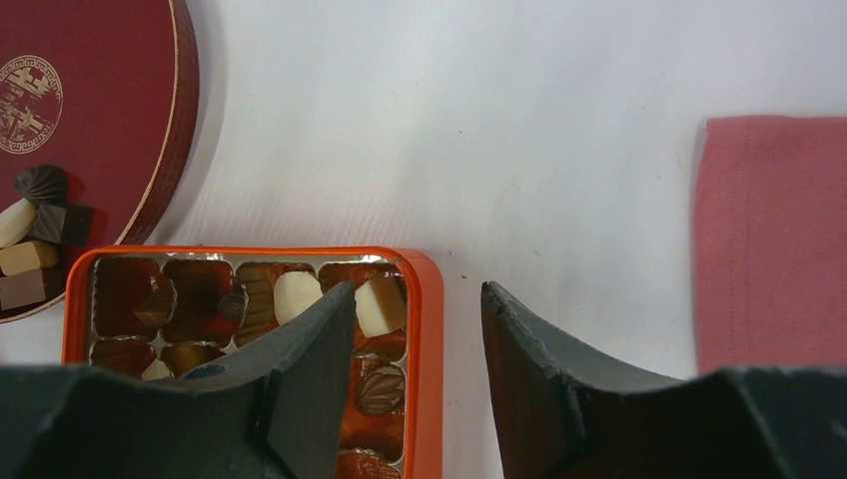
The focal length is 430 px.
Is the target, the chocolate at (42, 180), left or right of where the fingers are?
left
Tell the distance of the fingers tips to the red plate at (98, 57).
I estimate 0.291 m.
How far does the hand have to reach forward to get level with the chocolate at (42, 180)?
Around 0.124 m to go.
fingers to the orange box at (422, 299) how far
It measures 0.033 m.
